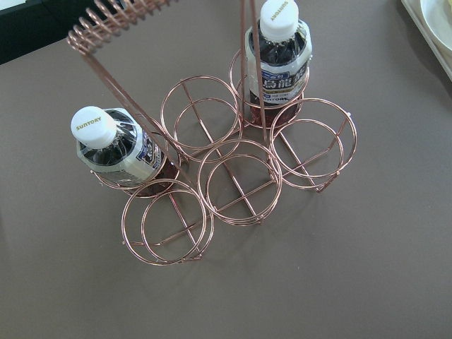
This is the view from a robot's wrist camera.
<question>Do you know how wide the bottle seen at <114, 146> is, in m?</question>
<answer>0.054 meters</answer>
